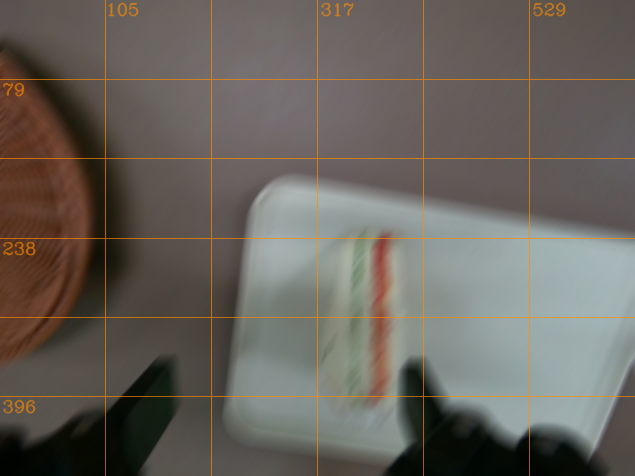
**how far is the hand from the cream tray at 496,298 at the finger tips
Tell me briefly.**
I estimate 268 mm.

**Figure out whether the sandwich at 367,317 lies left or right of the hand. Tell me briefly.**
Right for the sandwich at 367,317.

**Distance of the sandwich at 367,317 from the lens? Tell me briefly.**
Somewhere near 303 mm.

